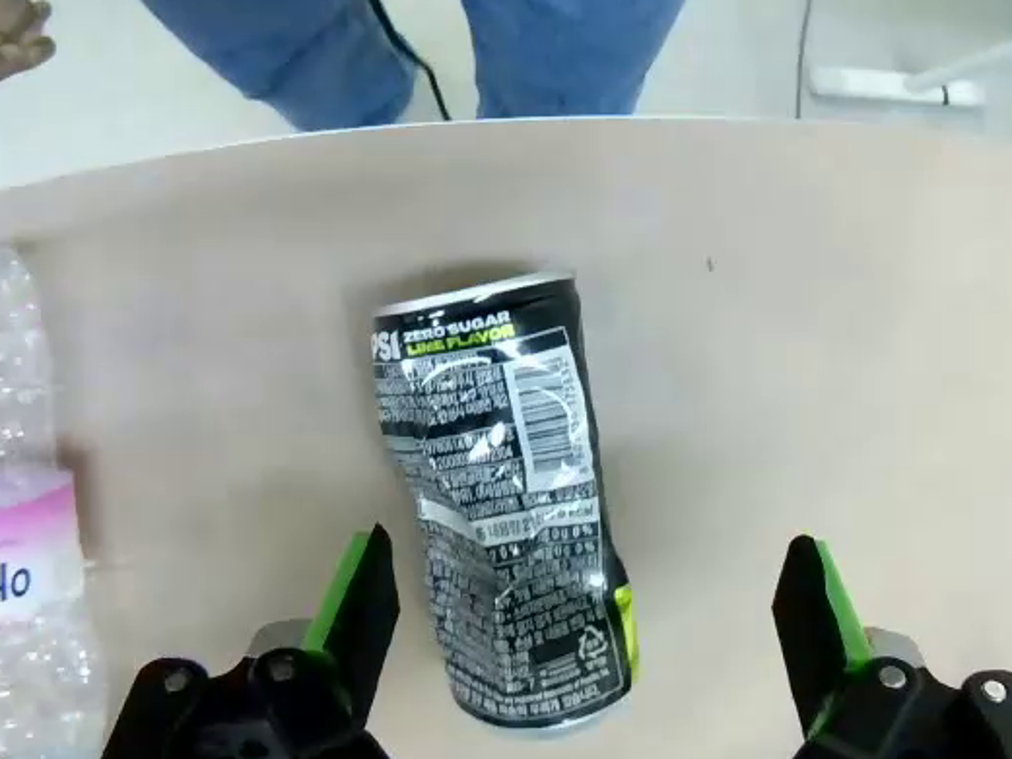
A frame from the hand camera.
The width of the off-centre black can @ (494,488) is 0.05m.
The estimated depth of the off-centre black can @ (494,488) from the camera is 0.16m.
